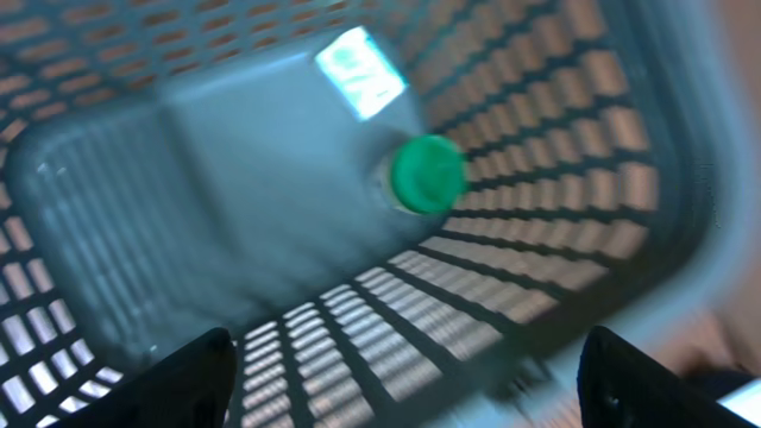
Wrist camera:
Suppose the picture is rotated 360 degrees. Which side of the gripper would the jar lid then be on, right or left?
right
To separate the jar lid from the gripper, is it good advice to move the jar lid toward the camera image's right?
yes
